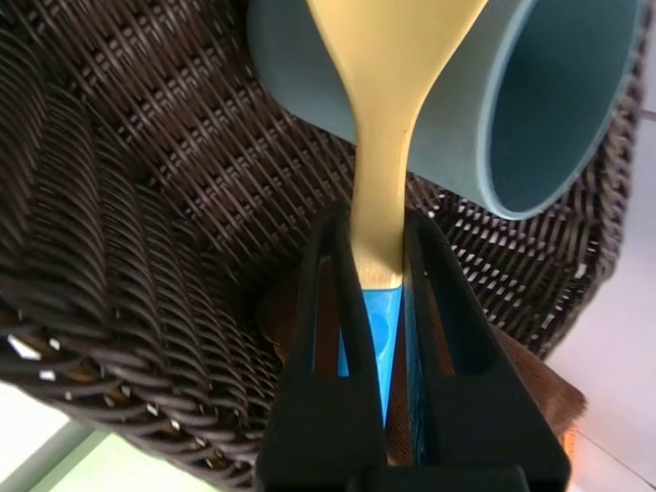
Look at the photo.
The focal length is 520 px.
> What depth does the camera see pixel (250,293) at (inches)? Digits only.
9.0
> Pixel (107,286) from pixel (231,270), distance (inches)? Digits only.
4.3
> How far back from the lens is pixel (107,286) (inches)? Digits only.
4.4
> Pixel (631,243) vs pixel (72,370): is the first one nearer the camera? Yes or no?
no
